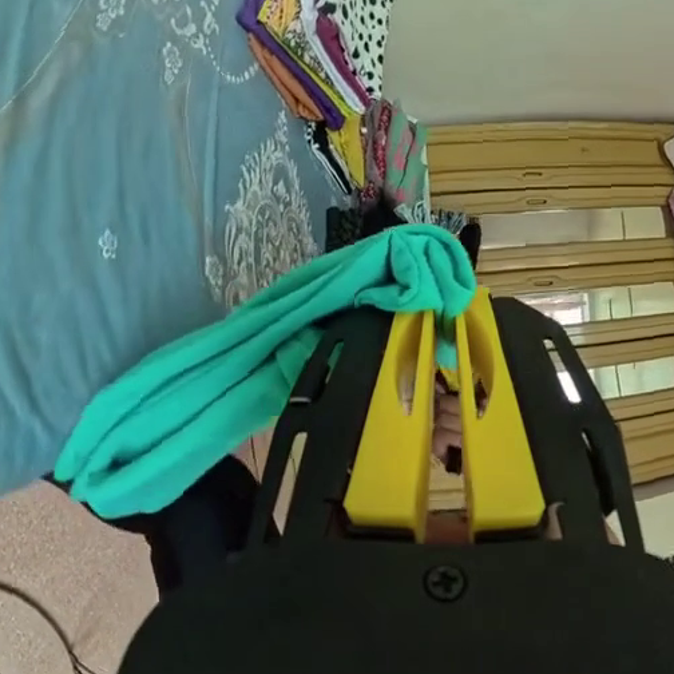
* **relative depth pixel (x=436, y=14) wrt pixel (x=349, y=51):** 13.3 in
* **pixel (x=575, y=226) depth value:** 60.6 in
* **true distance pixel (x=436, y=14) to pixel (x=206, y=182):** 42.6 in
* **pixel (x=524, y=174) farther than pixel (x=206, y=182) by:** 41.4 in
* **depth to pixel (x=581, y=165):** 57.8 in
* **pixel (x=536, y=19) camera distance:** 34.6 in
